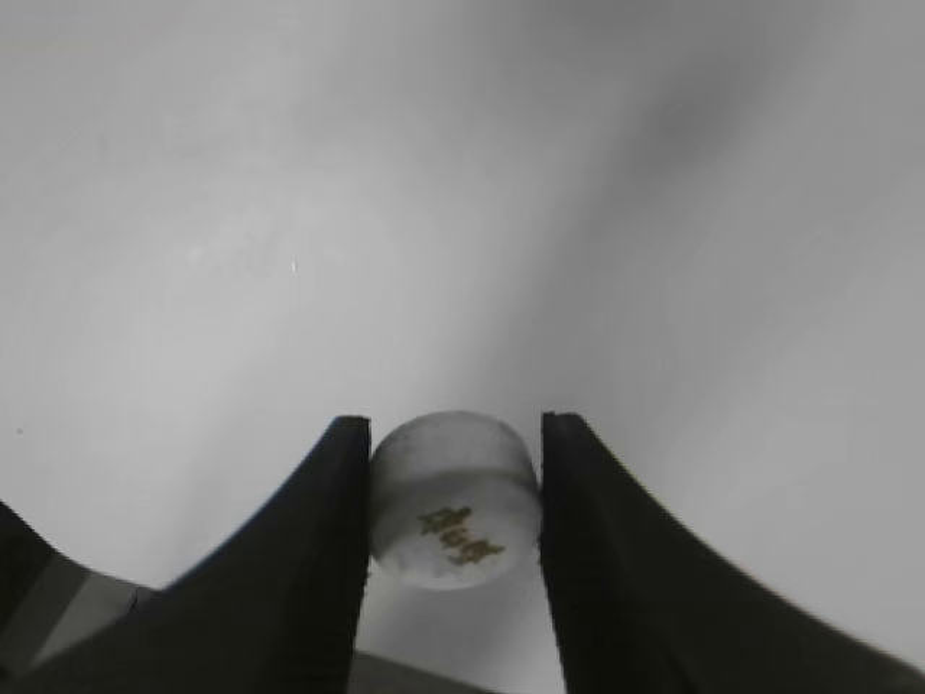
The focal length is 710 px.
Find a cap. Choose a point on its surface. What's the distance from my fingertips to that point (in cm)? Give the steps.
Where the fingertips would meet: at (459, 469), depth ≈ 12.1 cm
Cap: at (453, 499), depth ≈ 10.9 cm
Forward = object depth − fingertip depth = 10.9 − 12.1 = -1.2 cm
Right of the fingertips ≈ -0.1 cm
Down from the fingertips ≈ 0.2 cm
Total distance = √(forward² + right² + down²) = √((-1.2)² + (-0.1)² + 0.2²) = 1.2 cm
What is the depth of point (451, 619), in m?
0.33
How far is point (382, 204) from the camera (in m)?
0.25
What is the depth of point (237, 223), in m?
0.25
